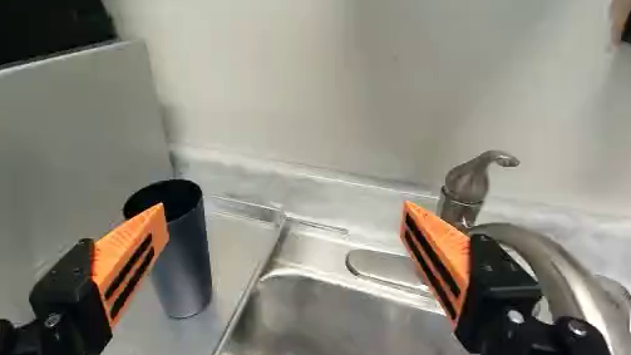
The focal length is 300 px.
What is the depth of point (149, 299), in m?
0.413
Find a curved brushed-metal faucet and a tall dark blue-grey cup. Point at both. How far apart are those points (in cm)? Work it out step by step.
Curved brushed-metal faucet: at (575, 292), depth ≈ 20.3 cm
Tall dark blue-grey cup: at (182, 271), depth ≈ 35.3 cm
Difference across the image ≈ 32.7 cm
Depth difference = 35.3 − 20.3 = 15.0 cm
Straight-line distance = √(difference across the image² + depth difference²) = √(32.7² + 15.0²) = 36.0 cm
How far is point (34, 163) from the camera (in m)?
0.324
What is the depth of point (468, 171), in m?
0.346
